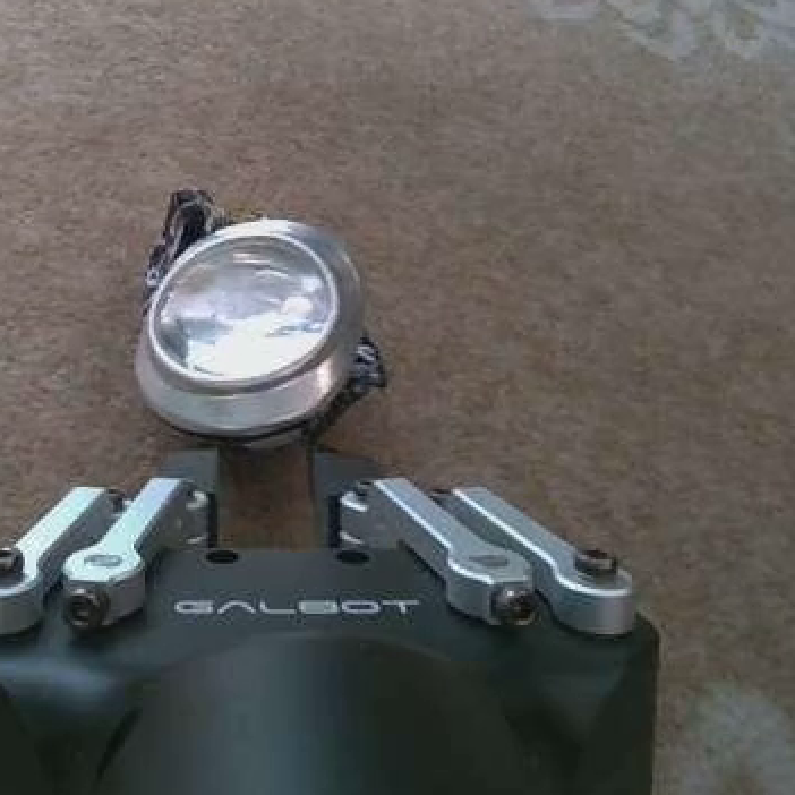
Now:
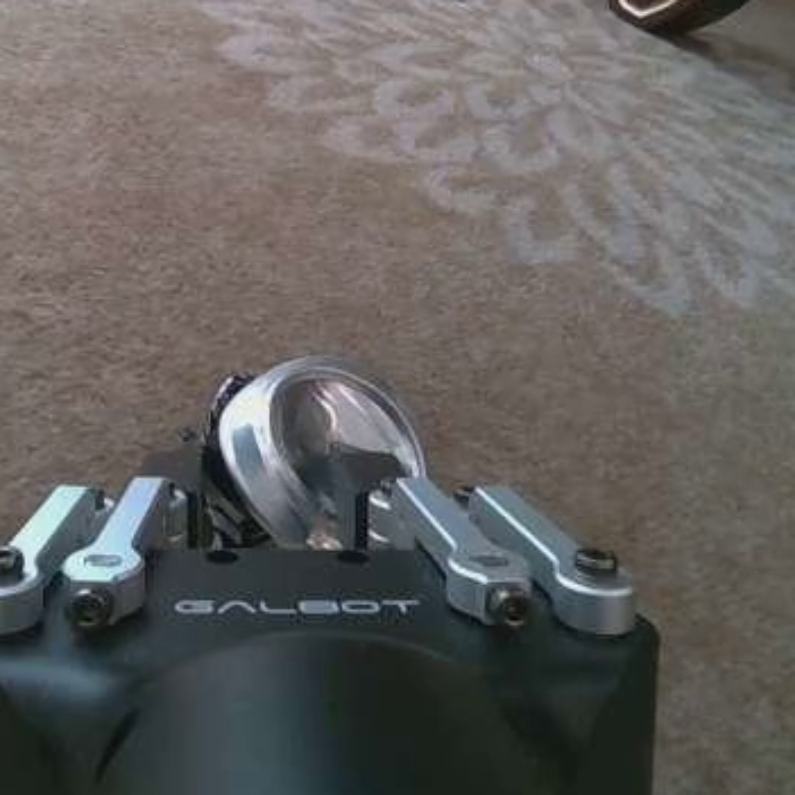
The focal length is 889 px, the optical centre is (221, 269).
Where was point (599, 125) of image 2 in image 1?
out of view
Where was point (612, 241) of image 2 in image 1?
[630, 8]
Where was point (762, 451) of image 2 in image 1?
[722, 143]
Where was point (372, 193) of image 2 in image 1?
out of view
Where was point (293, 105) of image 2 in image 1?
out of view
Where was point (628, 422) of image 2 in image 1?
[602, 116]
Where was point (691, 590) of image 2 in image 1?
[622, 209]
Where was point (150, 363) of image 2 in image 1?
[216, 57]
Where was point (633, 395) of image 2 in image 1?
[613, 102]
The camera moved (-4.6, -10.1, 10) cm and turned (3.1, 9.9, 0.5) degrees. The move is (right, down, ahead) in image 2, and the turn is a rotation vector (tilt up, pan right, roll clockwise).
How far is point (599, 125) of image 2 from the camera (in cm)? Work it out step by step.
Match in image 1: out of view, so can't triangulate
Depth by eye ≈ 49.6 cm
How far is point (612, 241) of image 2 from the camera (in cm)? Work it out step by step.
Match in image 1: (630, 8)
Lens distortion: small
Without the rotation = (630, 8) rotated by (-3.1, -9.9, -0.5) degrees = (450, 71)
Parallax in y = 71 − 241 = -170 px
Pixels from centre = 71 − 269 = -198 px
Depth = (focal length × move down − pixels from centre × move ahead) / parallax = (889 × (-10.1) − (-198) × 10) / (-170) = (-8978.9 − (-1980)) / (-170) = -6998.9 / (-170) = 41.2 cm
